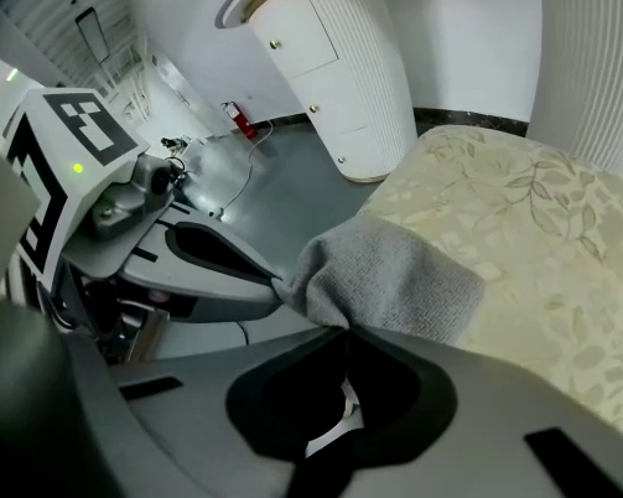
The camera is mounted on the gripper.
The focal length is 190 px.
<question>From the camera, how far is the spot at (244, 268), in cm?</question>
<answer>14.4 cm</answer>
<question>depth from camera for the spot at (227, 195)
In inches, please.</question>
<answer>58.0 in</answer>
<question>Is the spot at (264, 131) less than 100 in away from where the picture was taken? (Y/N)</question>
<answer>Y</answer>
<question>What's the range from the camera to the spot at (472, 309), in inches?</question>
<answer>3.6 in</answer>
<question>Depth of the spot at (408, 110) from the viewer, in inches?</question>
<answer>19.5 in</answer>
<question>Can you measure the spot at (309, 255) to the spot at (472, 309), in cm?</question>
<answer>11.8 cm</answer>
